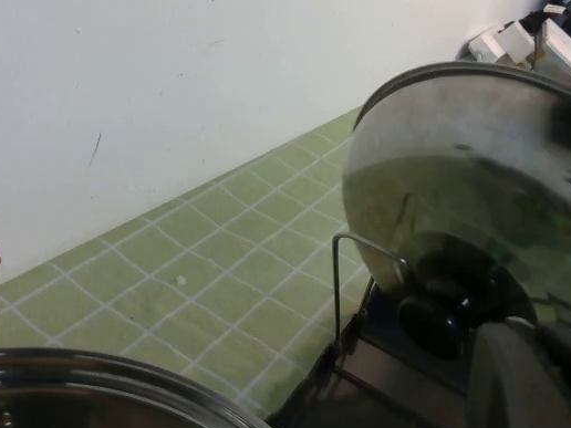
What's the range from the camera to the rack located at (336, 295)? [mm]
approx. 553 mm
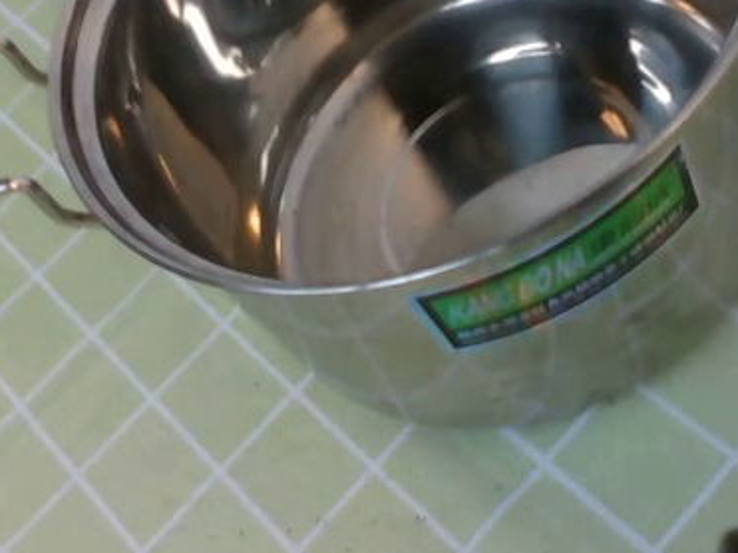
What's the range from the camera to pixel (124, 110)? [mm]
approx. 406 mm
